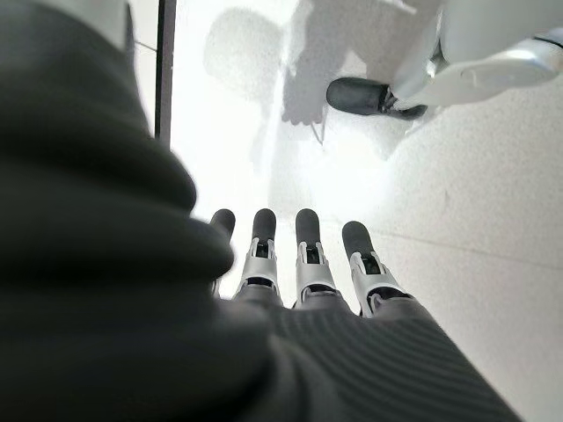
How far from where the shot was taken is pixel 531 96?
43.6cm

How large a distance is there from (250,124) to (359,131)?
0.230 m

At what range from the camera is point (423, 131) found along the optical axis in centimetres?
49.2

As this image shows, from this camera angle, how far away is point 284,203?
61.4 centimetres

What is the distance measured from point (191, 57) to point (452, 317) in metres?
0.799

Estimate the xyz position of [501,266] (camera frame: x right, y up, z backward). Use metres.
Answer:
(0.483, -0.108, -0.519)

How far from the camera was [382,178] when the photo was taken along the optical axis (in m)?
0.533

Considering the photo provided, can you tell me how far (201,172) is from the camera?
0.626 meters

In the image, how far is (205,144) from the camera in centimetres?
61.0

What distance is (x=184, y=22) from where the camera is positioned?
1.796ft

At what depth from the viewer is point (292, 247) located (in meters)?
0.641

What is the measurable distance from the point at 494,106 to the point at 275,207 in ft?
1.454

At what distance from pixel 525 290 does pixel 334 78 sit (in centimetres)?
57.6

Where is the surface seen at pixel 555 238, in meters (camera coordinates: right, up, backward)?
(0.563, -0.050, -0.486)

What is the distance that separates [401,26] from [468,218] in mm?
382

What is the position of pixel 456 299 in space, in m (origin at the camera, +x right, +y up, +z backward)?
(0.415, -0.184, -0.555)

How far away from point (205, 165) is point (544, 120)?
25.65 inches

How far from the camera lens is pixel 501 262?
1.697 ft
